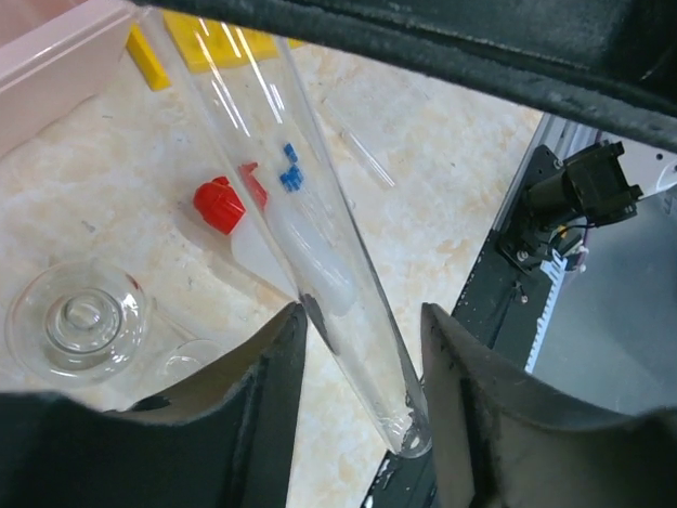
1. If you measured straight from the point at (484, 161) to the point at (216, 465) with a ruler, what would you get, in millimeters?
574 millimeters
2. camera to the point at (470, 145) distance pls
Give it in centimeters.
57.5 centimeters
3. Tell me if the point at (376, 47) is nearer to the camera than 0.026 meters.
No
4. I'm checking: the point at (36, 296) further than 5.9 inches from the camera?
Yes
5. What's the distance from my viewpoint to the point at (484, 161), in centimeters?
58.1 centimeters
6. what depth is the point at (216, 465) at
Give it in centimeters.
6.3 centimeters
